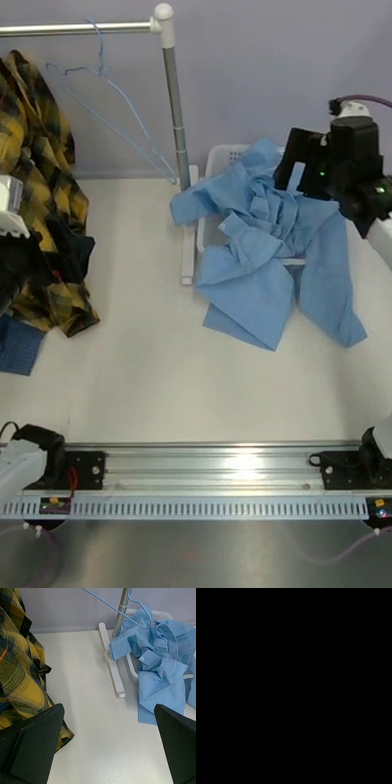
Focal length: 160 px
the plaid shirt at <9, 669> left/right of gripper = left
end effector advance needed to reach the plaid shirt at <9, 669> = 6.4 cm
